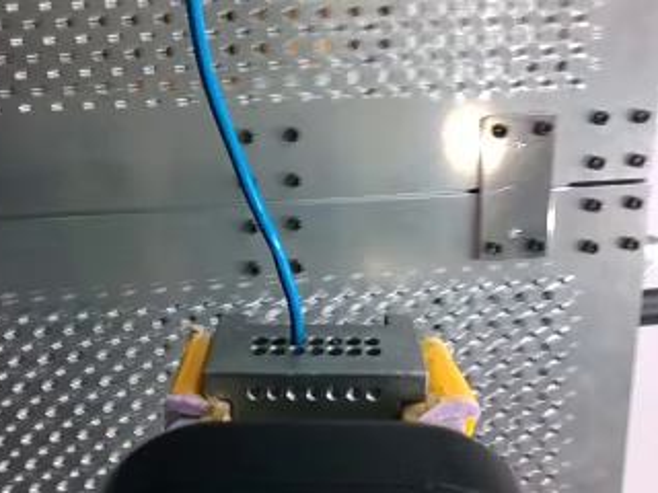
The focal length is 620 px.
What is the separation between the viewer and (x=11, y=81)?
0.388 meters

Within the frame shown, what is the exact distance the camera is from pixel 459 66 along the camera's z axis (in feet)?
1.366

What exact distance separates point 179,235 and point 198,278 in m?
0.033

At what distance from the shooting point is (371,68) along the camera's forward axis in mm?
410

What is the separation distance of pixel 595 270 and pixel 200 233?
284mm

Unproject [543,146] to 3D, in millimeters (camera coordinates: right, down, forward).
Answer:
(145, -67, 428)

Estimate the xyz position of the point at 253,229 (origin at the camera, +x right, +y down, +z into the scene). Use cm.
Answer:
(-5.2, -1.2, 42.4)

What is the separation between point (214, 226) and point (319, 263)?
77 millimetres

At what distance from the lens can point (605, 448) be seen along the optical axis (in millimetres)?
490

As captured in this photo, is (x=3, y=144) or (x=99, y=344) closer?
(x=3, y=144)

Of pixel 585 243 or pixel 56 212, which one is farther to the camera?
pixel 585 243

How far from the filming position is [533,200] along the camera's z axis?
0.436m

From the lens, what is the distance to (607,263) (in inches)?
17.98

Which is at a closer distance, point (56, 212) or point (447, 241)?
point (56, 212)

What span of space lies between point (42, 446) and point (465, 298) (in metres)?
0.325

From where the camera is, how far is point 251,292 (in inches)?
17.04

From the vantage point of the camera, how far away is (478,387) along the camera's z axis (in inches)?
18.53

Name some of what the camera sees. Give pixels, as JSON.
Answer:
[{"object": "dark grey perforated connector block", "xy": [313, 360]}]
